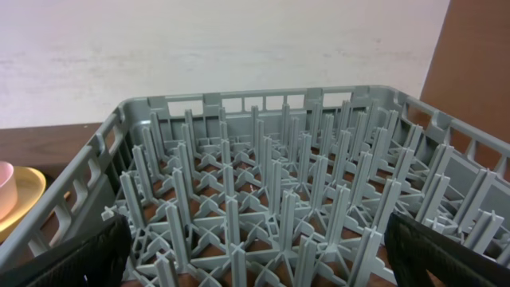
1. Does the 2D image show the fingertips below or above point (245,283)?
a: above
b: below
a
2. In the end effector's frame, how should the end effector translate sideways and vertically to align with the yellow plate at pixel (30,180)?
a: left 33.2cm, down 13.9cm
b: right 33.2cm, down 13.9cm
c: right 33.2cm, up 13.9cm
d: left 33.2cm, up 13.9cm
a
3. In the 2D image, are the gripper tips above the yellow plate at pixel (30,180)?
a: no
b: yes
a
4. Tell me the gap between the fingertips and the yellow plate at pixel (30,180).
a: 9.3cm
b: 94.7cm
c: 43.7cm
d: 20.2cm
c
